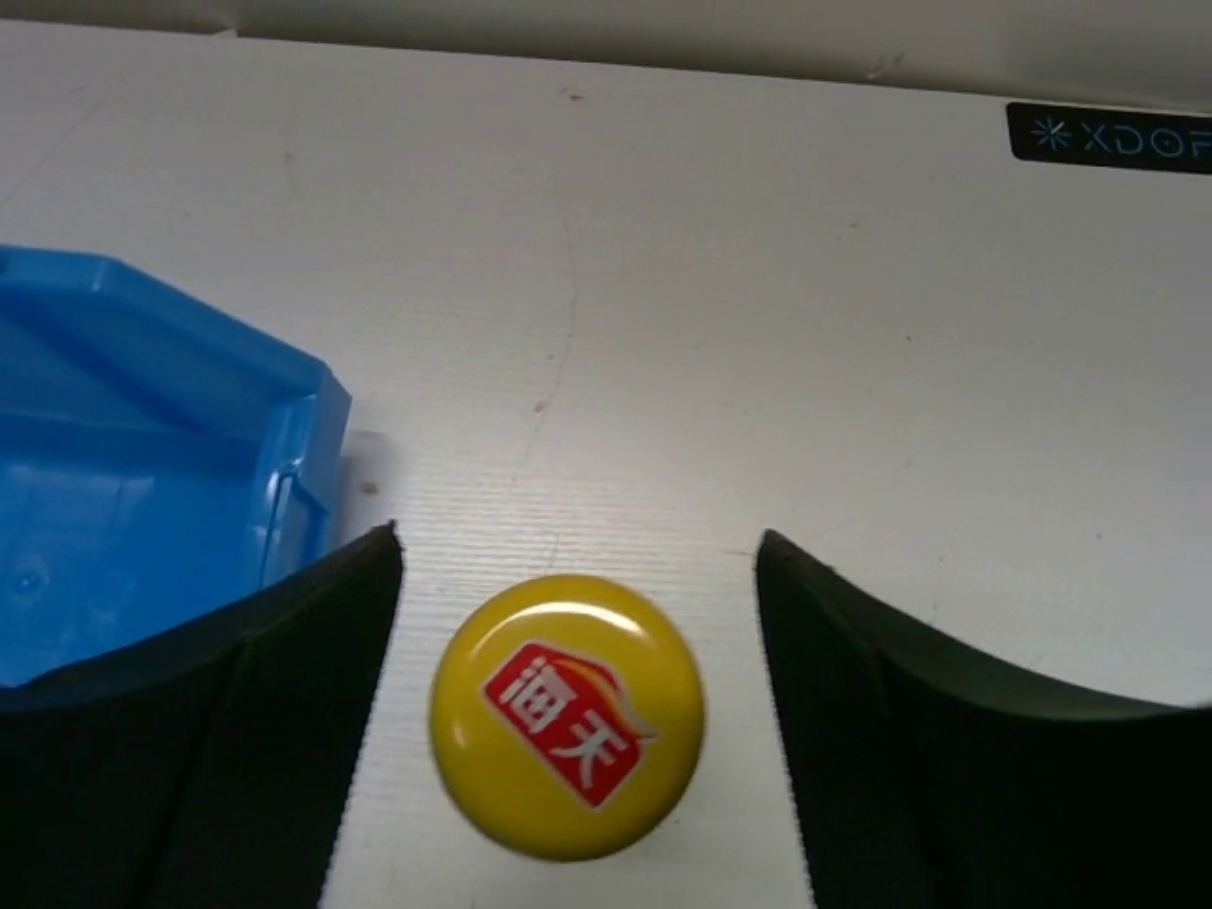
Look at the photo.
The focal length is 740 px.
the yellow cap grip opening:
32 mm
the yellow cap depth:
85 mm
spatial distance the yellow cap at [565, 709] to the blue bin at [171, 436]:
259 mm
